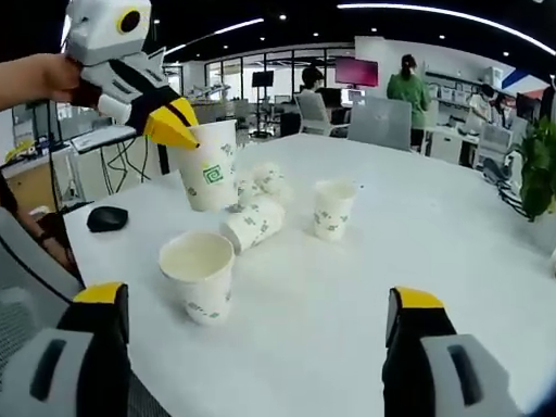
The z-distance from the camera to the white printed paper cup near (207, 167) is 21 cm.
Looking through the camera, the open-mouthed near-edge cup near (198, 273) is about 19 cm away.
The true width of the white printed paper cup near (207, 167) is 5 cm.
